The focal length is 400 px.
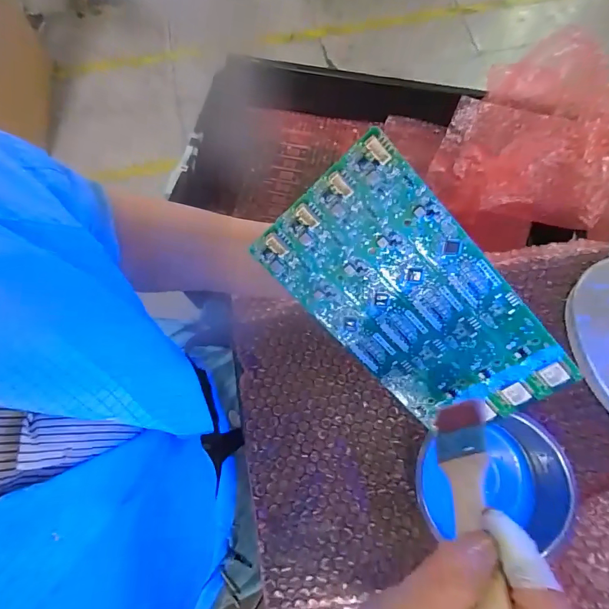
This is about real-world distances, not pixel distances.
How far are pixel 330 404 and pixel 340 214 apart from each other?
0.753ft

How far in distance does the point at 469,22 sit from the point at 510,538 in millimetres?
2206

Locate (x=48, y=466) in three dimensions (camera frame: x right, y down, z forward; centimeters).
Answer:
(-11.2, 7.1, 17.5)

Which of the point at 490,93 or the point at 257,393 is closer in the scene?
the point at 257,393

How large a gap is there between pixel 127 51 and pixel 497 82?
1.704 metres

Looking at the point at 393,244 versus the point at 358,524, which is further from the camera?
the point at 358,524

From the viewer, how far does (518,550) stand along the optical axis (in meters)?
0.164

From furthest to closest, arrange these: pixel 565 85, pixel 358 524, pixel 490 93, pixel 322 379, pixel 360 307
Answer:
pixel 490 93 > pixel 565 85 > pixel 322 379 > pixel 358 524 > pixel 360 307

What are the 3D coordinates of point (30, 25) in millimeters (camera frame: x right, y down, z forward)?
(-1218, -1241, 1782)

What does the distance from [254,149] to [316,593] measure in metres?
0.682

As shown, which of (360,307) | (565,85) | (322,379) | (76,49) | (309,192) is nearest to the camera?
(309,192)

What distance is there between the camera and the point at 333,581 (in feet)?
1.132

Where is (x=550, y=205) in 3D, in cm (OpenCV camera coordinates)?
(33.8, -13.6, 55.1)

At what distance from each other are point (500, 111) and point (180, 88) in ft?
4.714

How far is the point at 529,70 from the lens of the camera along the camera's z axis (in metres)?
0.594

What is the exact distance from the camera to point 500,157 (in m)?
0.597

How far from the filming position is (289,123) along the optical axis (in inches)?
29.21

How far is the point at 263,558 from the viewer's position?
0.354 metres

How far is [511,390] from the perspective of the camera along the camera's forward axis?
10.43 inches

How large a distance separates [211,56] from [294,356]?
65.31 inches

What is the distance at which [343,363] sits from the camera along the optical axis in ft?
1.351

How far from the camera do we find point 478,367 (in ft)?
0.861

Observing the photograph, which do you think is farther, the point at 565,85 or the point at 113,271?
the point at 565,85
